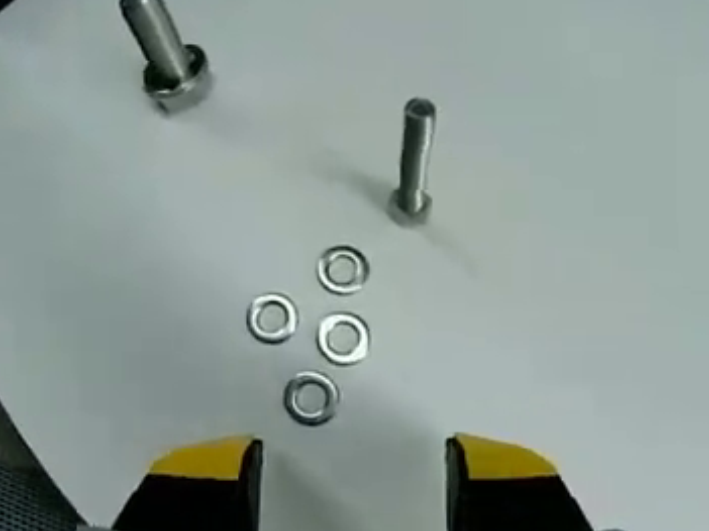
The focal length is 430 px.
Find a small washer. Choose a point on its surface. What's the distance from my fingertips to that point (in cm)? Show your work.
Where the fingertips would meet: pixel (371, 430), depth: about 12.8 cm
Small washer: pixel (314, 416), depth: about 14.4 cm
Forward = object depth - fingertip depth = 14.4 - 12.8 = 1.6 cm
Right of the fingertips: about -1.9 cm
Down from the fingertips: about 0.2 cm
Distance = sqrt(forward^2 + right^2 + down^2) = sqrt(1.6^2 + (-1.9)^2 + 0.2^2) = 2.5 cm
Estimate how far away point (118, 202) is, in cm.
18.6
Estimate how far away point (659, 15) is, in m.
0.224
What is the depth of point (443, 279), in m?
0.161
